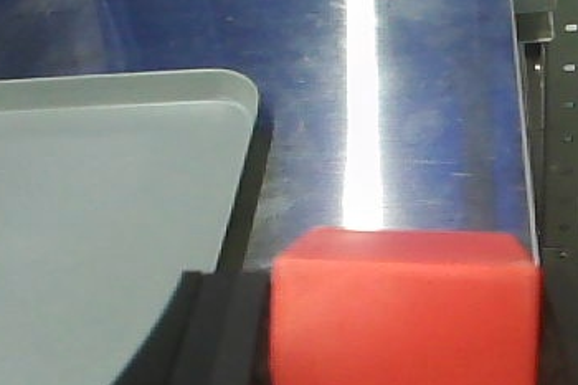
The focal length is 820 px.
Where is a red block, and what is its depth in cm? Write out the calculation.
Location: (403, 332)
Edges: (271, 377), (533, 382)
Size in the image = sqrt((533 - 271)^2 + (382 - 377)^2) = 262 px
Physical size: about 3.1 cm
Distance from the camera = focal length * physical size / size in the image = 820 * 3.1 / 262 = 9.7 cm
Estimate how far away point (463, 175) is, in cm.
40.6
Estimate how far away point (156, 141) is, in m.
0.451
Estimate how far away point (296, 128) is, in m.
0.445
